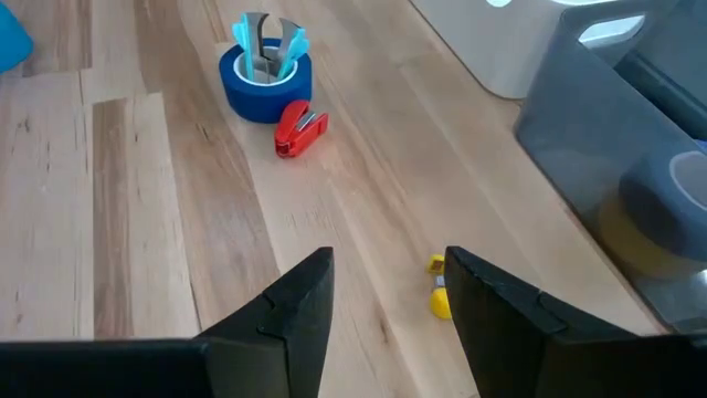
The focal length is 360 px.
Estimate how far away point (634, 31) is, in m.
0.260
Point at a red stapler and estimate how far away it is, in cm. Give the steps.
Pixel: (303, 125)
Edges: (280, 156), (311, 110)
Span in the image = √((311 − 280)² + (156 − 110)²) = 55 px
Physical span ≈ 3.7 cm
Depth = focal length × physical span ÷ span in the image = 360 × 3.7 ÷ 55 = 24.2 cm
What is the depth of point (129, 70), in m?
0.262
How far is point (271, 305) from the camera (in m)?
0.068
